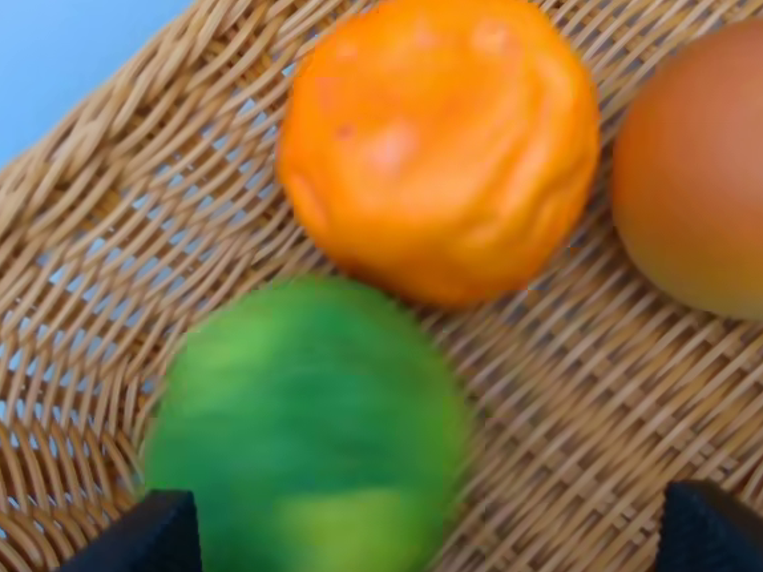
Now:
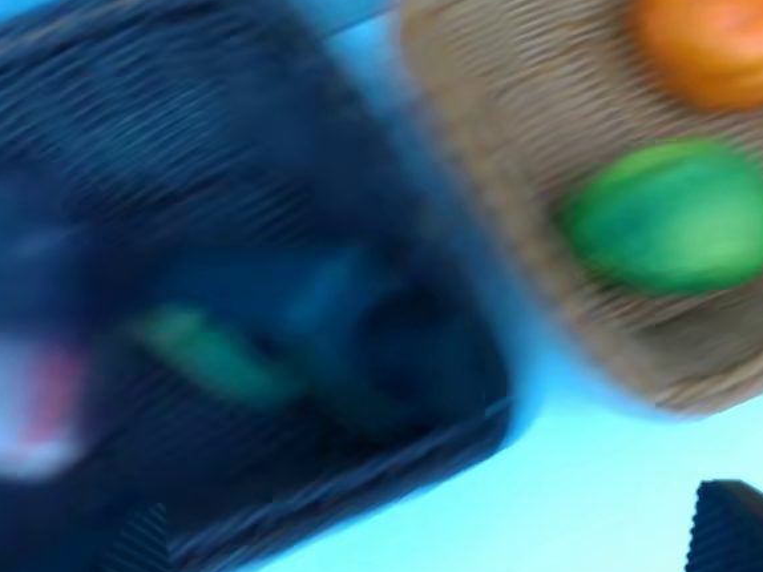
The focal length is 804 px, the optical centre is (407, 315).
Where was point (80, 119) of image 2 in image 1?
out of view
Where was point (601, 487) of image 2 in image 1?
out of view
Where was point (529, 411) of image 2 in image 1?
out of view
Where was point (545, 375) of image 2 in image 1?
out of view
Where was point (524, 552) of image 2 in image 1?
out of view
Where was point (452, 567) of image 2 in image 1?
out of view
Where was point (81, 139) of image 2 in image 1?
out of view
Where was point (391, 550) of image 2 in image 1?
out of view
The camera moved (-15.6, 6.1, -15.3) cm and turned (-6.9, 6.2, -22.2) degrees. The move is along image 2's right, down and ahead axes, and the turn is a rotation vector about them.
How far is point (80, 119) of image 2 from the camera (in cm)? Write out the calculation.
Match in image 1: out of view, so can't triangulate
Estimated depth ≈ 33.7 cm
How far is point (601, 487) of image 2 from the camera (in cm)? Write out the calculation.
Match in image 1: out of view, so can't triangulate
Estimated depth ≈ 31.5 cm
